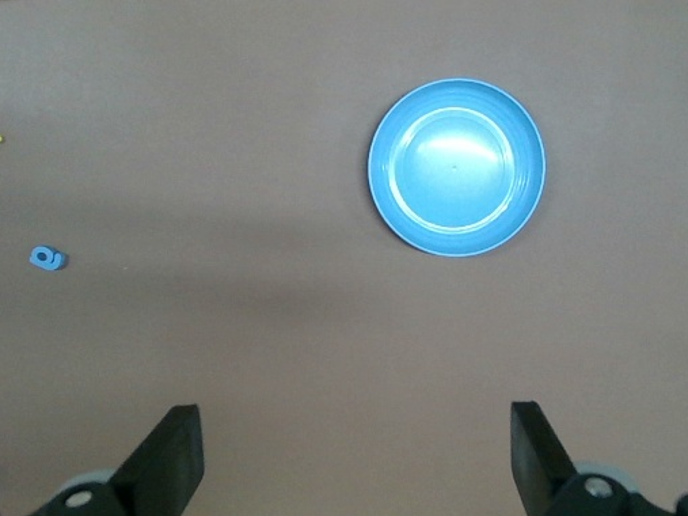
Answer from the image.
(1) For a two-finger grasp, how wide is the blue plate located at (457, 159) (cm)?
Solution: 19.8
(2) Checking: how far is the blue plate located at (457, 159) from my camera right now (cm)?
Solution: 59.9
